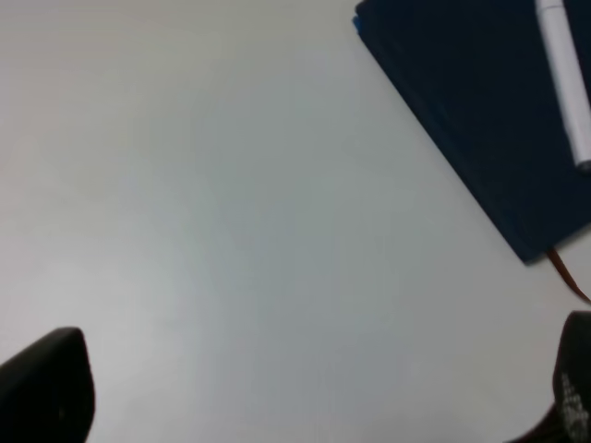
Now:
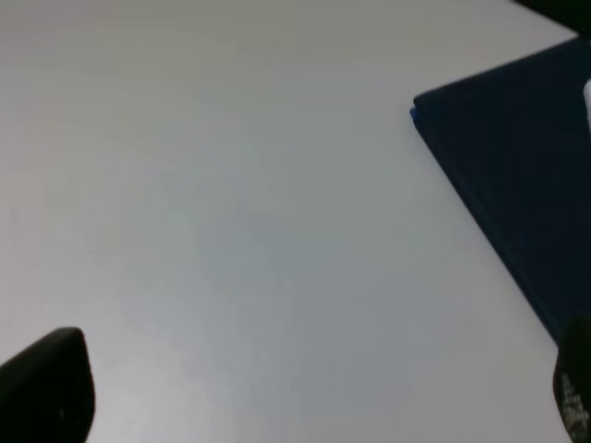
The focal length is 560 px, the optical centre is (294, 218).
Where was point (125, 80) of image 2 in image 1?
[37, 20]
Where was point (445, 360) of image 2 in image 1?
[412, 288]
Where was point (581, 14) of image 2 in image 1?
out of view
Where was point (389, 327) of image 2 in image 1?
[355, 262]
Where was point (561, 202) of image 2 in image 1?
[516, 112]
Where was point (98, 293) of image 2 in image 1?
[57, 267]
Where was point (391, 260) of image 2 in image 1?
[352, 194]
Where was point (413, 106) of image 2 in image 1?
[356, 16]
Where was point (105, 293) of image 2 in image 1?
[65, 266]
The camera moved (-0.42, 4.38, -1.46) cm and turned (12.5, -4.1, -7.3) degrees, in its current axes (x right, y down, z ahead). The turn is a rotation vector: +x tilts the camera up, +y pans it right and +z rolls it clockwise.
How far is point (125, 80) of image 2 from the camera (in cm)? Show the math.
In image 1: (37, 20)
Lens distortion: small
Corrected for the turn = (37, 20) rotated by (-12.5, 4.1, 7.3) degrees = (114, 127)
Parallax in y = 127 - 80 = 47 px
Pixels from centre = 127 - 218 = -91 px
Depth = (focal length * move down - pixels from centre * move ahead) / parallax = (560 * 4.38 - (-91) * (-1.46)) / 47 = (2452.8 - 132.86) / 47 = 2319.94 / 47 = 49.4 cm
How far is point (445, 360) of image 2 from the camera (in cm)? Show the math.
In image 1: (412, 288)
Lens distortion: small
Corrected for the turn = (412, 288) rotated by (-12.5, 4.1, 7.3) degrees = (444, 439)
Parallax in y = 439 - 360 = 79 px
Pixels from centre = 439 - 218 = 221 px
Depth = (focal length * move down - pixels from centre * move ahead) / parallax = (560 * 4.38 - 221 * (-1.46)) / 79 = (2452.8 - (-322.66)) / 79 = 2775.46 / 79 = 35.1 cm
